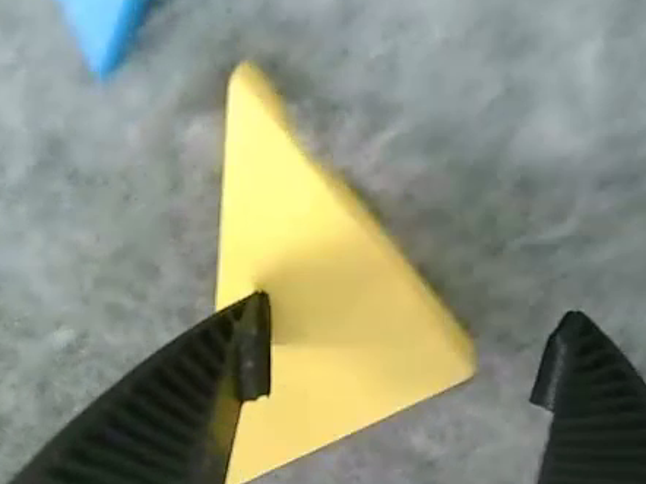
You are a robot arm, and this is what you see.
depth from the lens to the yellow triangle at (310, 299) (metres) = 0.120
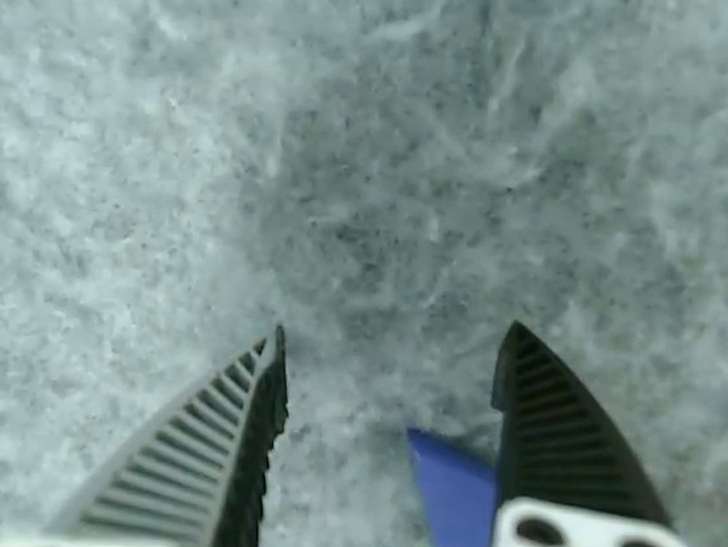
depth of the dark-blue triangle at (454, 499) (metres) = 0.129
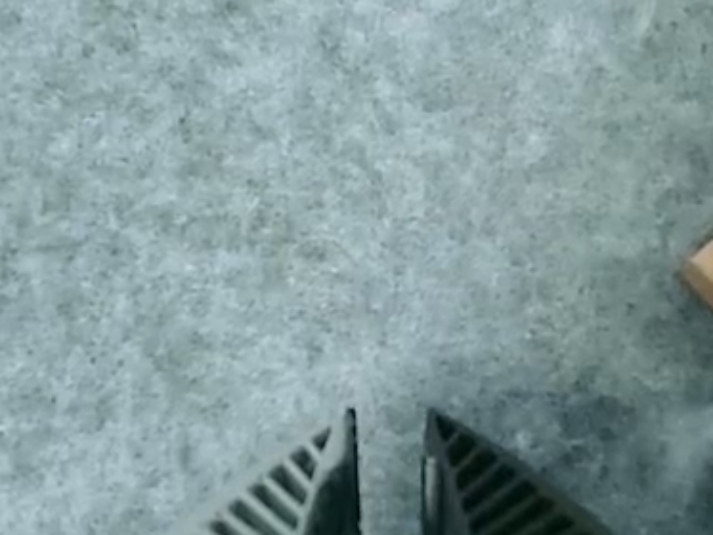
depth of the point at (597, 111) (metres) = 0.162
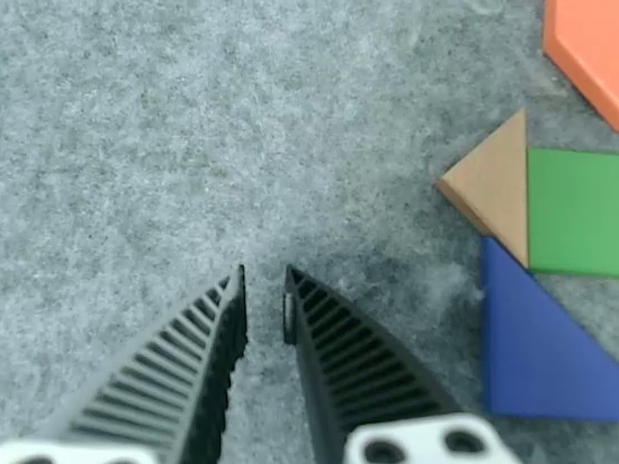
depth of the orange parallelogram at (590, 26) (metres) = 0.156
